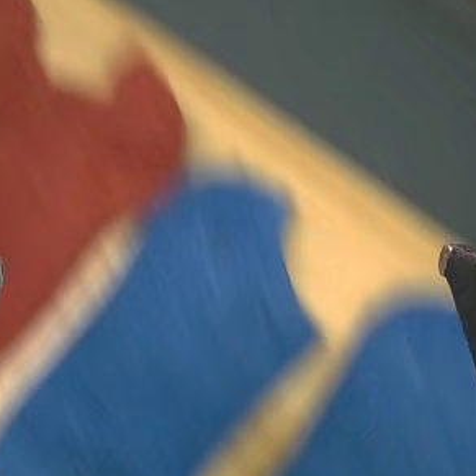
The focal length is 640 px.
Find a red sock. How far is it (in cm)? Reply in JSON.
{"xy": [67, 164], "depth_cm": 31.5}
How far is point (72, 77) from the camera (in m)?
0.331
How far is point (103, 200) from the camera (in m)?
0.309
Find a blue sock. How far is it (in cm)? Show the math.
Position in the image: (203, 324)
Edges: (89, 327), (232, 424)
Span in pixels = sqrt((232 - 89)^2 + (424 - 327)^2) = 173 px
Physical span ≈ 7.6 cm
Depth = focal length * physical span / span in pixels = 640 * 7.6 / 173 = 28.1 cm
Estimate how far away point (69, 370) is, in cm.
28.1
